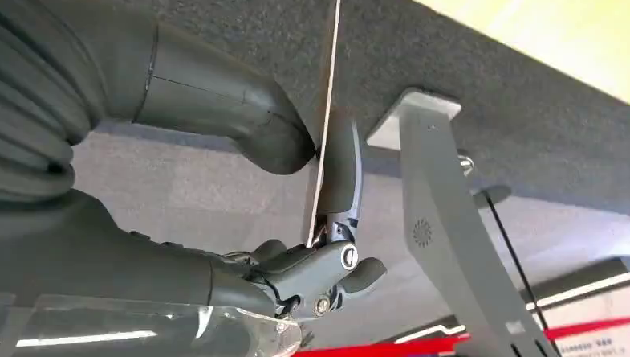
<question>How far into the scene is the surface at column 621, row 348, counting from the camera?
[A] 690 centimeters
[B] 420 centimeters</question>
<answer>[B] 420 centimeters</answer>
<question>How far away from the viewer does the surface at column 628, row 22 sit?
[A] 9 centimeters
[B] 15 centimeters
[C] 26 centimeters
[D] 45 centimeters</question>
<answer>[C] 26 centimeters</answer>
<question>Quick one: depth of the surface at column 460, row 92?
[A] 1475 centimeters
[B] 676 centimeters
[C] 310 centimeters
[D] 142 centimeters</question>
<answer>[D] 142 centimeters</answer>
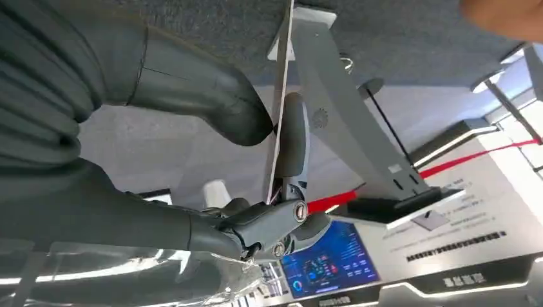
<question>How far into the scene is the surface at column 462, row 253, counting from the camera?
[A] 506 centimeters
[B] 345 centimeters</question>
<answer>[A] 506 centimeters</answer>
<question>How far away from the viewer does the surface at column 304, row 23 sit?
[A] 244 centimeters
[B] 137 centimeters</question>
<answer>[B] 137 centimeters</answer>
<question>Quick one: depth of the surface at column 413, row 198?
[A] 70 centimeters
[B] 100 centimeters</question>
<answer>[B] 100 centimeters</answer>
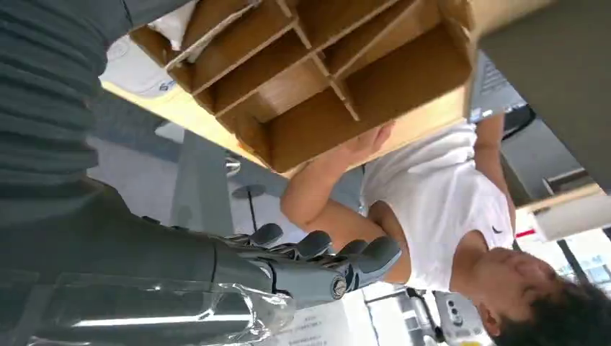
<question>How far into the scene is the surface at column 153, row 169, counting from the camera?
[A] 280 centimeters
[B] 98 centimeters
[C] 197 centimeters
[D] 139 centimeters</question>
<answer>[C] 197 centimeters</answer>
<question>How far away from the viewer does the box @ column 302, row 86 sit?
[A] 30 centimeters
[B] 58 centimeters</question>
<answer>[A] 30 centimeters</answer>
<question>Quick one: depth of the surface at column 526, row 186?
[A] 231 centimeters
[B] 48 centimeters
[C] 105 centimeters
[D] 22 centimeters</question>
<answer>[A] 231 centimeters</answer>
